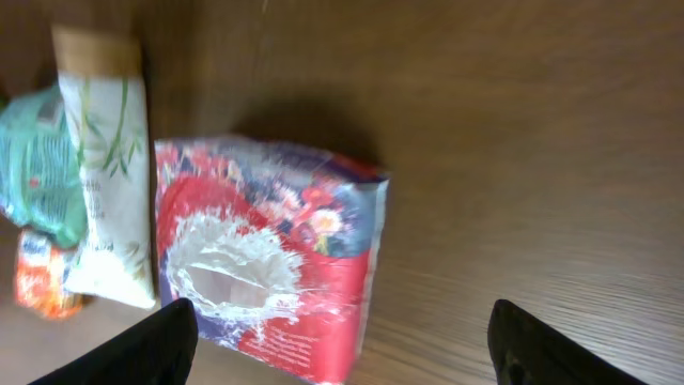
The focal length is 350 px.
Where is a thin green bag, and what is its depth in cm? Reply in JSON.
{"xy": [41, 191], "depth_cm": 24.9}
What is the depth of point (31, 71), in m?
0.301
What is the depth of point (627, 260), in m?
0.173
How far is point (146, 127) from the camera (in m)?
0.259
